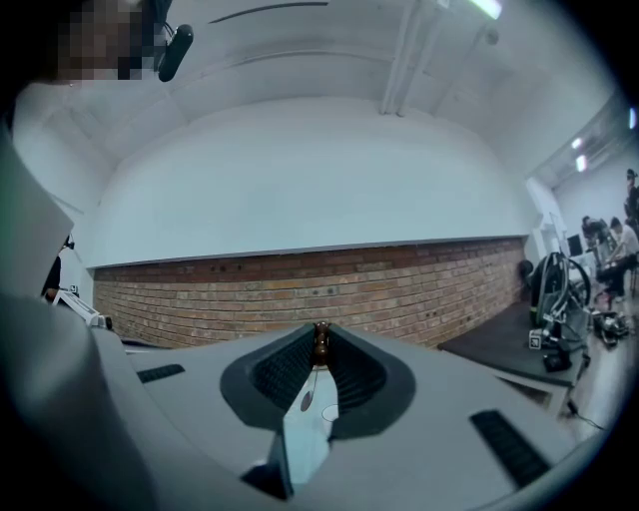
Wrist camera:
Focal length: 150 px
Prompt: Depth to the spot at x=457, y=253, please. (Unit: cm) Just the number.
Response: 89

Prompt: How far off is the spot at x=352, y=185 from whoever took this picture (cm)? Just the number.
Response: 83

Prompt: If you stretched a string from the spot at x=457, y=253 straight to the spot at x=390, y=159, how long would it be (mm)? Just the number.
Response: 845

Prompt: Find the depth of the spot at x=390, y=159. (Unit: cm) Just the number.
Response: 90

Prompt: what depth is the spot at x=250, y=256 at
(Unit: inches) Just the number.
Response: 33

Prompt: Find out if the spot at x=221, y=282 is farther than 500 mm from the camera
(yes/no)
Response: yes

